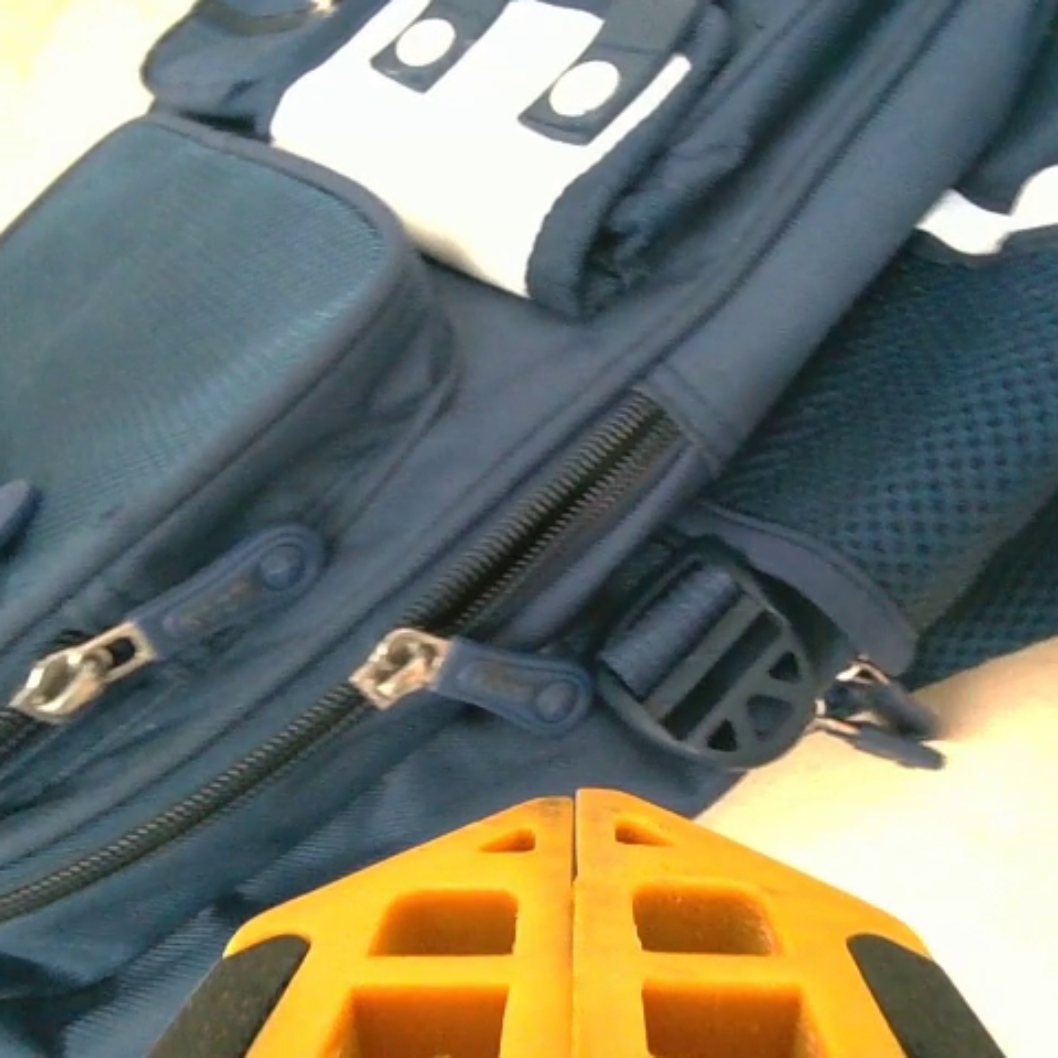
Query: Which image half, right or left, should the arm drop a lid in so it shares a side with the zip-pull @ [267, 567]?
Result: left
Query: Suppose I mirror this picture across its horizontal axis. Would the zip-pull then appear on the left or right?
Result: left
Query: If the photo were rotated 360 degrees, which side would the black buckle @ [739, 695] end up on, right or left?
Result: right
